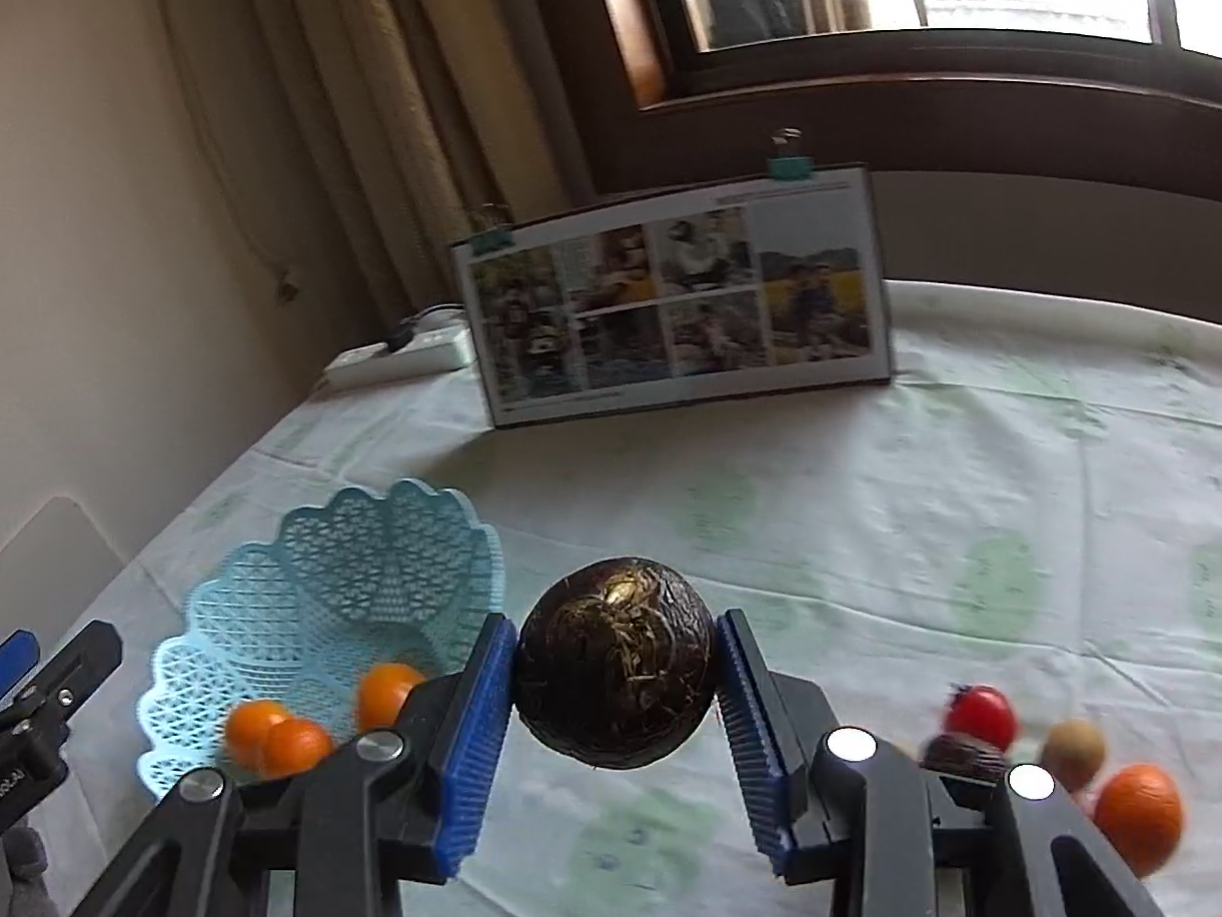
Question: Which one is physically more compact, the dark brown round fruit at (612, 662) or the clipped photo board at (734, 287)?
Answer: dark brown round fruit

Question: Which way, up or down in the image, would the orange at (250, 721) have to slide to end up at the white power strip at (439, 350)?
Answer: up

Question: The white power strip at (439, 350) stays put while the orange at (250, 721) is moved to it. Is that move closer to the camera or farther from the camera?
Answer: farther

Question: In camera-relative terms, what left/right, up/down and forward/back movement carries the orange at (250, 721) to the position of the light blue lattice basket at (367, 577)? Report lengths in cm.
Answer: 3.0 to the right / 5.7 up / 9.4 forward

